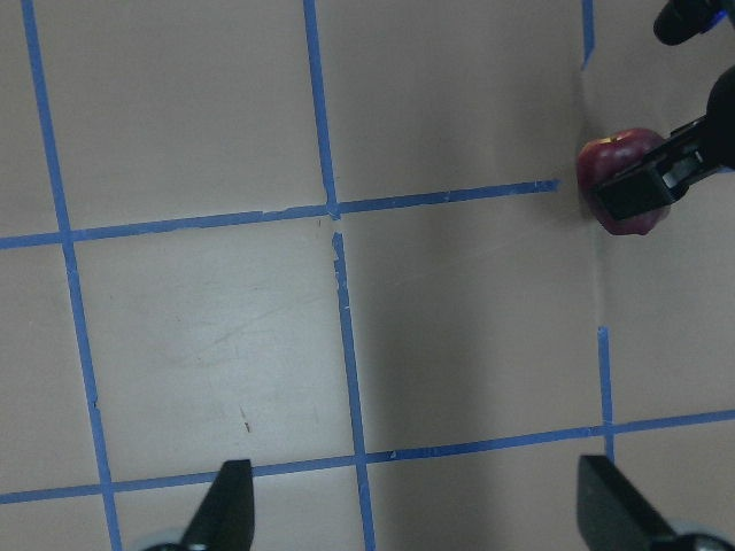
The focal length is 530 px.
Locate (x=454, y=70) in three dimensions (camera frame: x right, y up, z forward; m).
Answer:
(0.074, 0.183, 0.469)

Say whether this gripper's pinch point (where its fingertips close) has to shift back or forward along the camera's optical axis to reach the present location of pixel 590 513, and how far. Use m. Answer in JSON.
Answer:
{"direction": "back", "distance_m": 0.024}

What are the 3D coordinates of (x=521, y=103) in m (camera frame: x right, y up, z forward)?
(0.135, 0.155, 0.475)

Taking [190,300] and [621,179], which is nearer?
[621,179]

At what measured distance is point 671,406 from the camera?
51.3 cm

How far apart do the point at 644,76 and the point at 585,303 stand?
0.211 metres

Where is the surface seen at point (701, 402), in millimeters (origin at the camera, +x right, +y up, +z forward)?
(319, -121, 513)

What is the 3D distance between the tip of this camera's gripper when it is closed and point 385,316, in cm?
33.3

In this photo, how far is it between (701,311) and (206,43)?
513 mm

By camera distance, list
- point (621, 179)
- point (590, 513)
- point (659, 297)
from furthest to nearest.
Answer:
point (659, 297)
point (621, 179)
point (590, 513)

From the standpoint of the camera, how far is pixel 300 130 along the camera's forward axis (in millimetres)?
470

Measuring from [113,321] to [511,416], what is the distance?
1.248 feet

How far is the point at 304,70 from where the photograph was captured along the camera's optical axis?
46.5 centimetres

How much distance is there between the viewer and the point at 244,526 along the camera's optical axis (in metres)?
0.136

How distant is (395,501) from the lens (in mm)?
514

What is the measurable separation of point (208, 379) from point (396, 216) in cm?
23.0

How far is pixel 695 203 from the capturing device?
0.491m

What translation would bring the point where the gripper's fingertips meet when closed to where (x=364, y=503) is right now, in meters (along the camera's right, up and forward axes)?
(-0.018, -0.160, 0.353)

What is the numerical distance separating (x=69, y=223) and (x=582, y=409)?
0.503 meters

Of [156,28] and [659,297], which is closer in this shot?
[156,28]

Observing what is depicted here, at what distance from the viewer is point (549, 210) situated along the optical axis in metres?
0.486

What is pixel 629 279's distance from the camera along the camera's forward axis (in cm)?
49.7

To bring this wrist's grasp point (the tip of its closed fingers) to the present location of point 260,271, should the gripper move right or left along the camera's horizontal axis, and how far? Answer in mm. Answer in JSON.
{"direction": "left", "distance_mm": 113}

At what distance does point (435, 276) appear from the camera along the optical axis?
1.606 ft

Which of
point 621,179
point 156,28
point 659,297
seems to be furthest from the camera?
point 659,297

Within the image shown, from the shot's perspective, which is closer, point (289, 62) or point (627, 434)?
point (289, 62)

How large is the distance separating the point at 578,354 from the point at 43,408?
50.1cm
